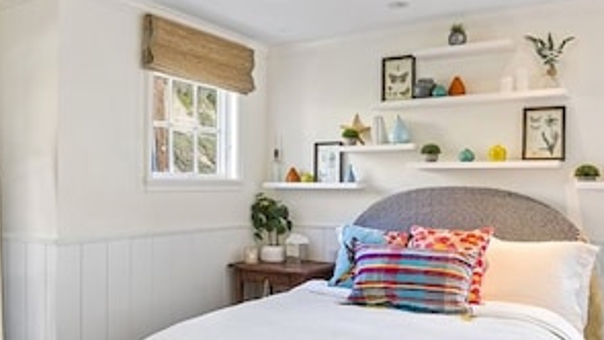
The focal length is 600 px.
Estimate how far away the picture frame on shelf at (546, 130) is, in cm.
352.8
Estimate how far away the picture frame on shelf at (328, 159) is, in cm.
435.2
